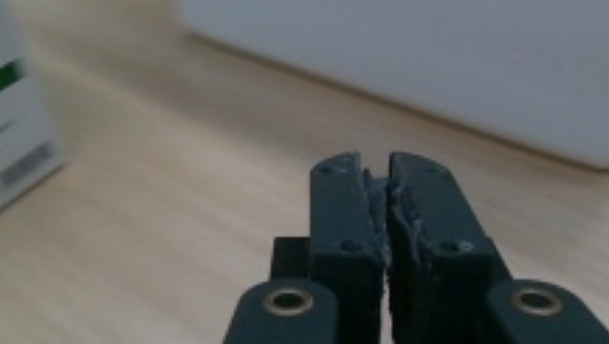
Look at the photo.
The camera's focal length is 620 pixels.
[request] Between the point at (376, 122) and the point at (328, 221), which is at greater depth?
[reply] The point at (376, 122)
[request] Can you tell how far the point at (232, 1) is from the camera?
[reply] ~272 millimeters
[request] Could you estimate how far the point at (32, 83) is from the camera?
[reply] ~209 millimeters
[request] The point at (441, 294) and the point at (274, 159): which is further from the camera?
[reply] The point at (274, 159)
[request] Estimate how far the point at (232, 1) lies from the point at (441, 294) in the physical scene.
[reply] ~222 millimeters
